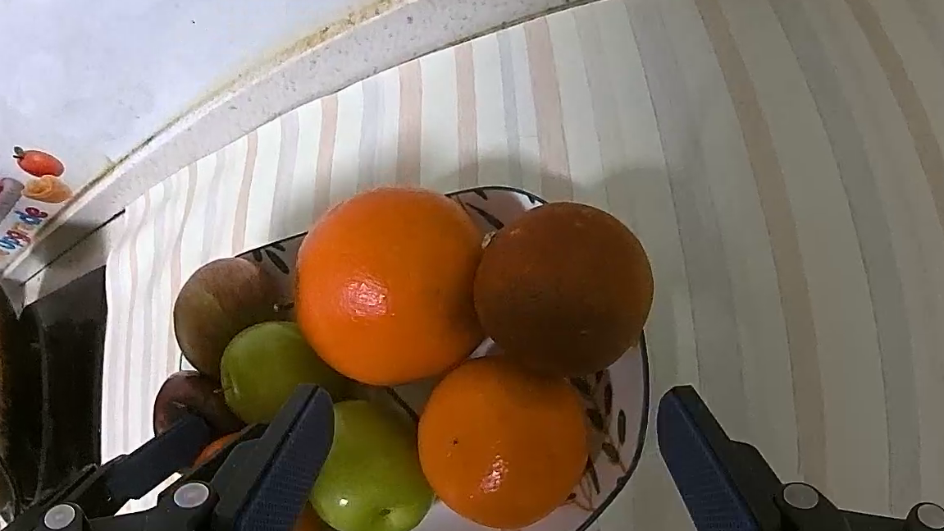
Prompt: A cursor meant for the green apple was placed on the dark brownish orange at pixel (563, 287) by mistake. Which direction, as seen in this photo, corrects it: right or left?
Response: left

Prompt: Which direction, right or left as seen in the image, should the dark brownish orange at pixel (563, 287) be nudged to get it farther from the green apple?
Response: right

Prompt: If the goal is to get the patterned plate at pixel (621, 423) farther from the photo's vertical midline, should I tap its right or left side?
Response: left

